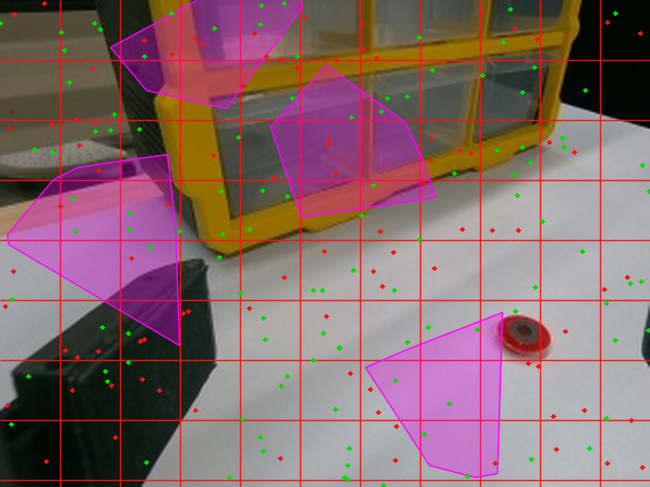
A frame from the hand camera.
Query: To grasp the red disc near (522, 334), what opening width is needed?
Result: 2.9 cm.
